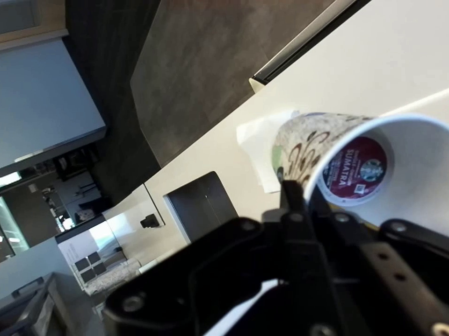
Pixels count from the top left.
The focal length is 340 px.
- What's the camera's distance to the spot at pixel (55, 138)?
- It's 16 ft away.
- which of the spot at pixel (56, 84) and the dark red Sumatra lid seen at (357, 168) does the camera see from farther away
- The spot at pixel (56, 84) is further away.
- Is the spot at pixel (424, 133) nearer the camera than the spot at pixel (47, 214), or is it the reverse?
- The spot at pixel (424, 133) sits closer.
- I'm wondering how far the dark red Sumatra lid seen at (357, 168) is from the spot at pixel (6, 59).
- About 19 ft.
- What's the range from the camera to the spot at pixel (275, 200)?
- Close to 2 ft.
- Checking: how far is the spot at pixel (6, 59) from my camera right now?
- It's about 16 ft away.
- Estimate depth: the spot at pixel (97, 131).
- 17 ft.
